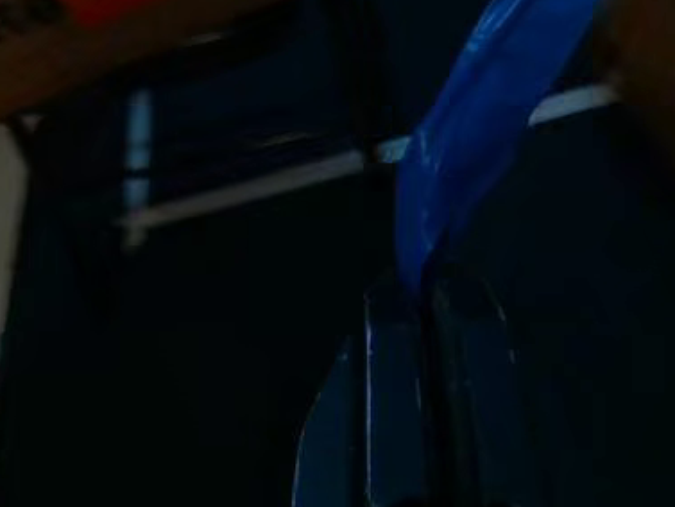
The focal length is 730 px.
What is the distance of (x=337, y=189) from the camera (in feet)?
3.163

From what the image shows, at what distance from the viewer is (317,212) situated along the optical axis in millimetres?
954

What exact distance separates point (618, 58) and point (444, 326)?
0.845m

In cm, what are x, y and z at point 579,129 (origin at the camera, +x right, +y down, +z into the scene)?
(31.0, -15.8, 91.2)

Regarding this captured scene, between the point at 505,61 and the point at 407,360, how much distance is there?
0.043 meters

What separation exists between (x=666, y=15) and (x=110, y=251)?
2.476 feet

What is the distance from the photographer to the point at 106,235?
1039mm

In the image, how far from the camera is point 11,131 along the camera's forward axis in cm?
81.5

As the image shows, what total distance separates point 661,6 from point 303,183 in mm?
499

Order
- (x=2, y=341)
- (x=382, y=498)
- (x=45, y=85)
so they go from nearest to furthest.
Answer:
1. (x=382, y=498)
2. (x=45, y=85)
3. (x=2, y=341)

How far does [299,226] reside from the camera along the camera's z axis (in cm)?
95.0

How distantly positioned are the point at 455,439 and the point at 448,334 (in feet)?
0.045

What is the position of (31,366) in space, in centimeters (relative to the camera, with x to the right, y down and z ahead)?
(-38.7, 14.1, 95.7)

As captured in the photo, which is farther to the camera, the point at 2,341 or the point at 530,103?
the point at 2,341

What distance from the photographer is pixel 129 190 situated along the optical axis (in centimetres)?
107.1

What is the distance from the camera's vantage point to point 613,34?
786 mm

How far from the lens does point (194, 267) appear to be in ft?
3.161

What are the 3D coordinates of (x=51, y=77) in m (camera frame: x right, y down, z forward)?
(-0.232, -0.143, 0.588)

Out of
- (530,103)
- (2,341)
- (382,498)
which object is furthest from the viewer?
(2,341)

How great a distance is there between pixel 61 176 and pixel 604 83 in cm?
70.6

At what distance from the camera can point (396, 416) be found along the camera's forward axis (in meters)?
0.076

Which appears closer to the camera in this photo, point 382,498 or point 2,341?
point 382,498
